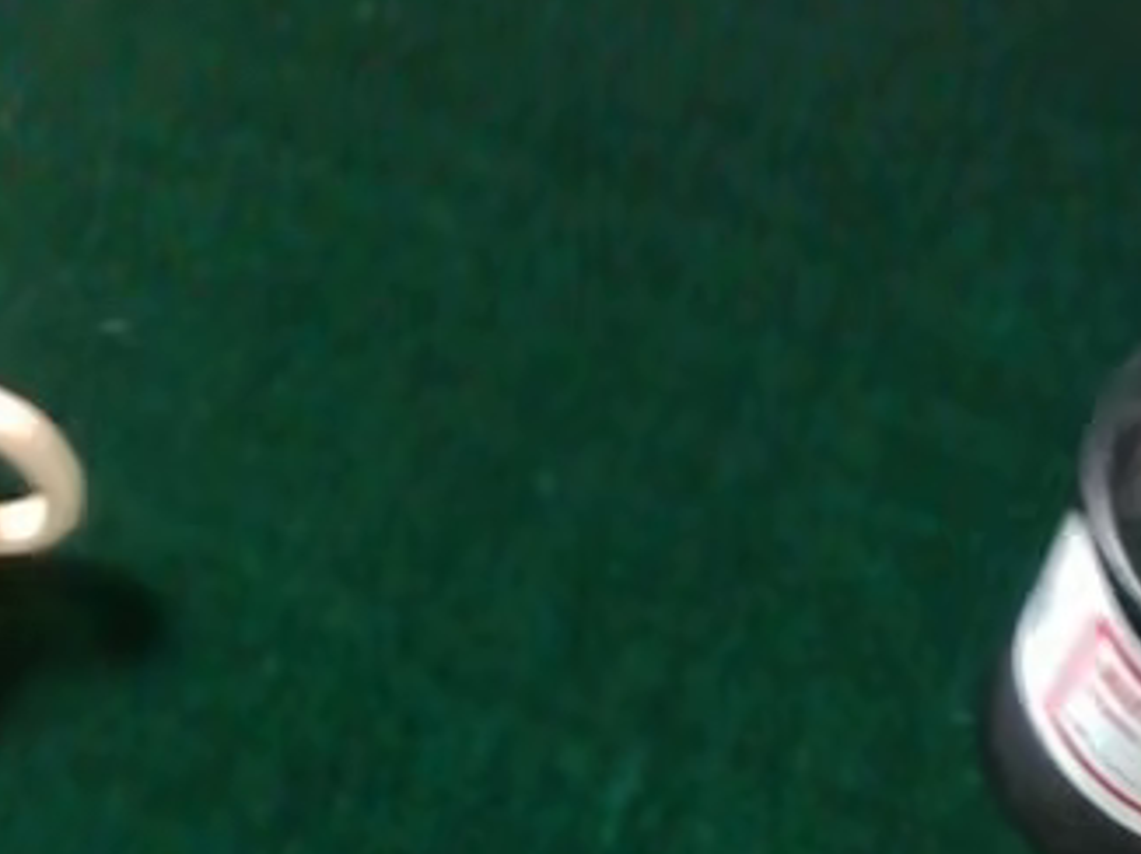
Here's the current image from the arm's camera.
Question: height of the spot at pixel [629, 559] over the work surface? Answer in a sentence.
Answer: Measured up from the work surface, the spot at pixel [629, 559] is at 0.0 cm.

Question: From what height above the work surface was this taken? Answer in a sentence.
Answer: The camera is 39.5 cm above the work surface.

